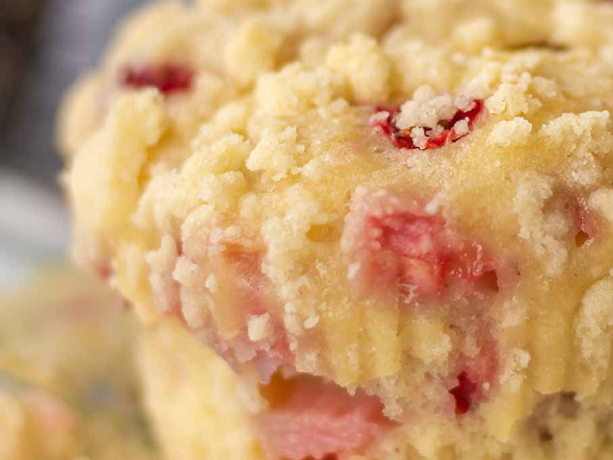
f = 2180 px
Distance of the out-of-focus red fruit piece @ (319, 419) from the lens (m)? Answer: about 0.186 m
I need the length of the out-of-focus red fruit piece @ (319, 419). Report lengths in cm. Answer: about 1.1 cm
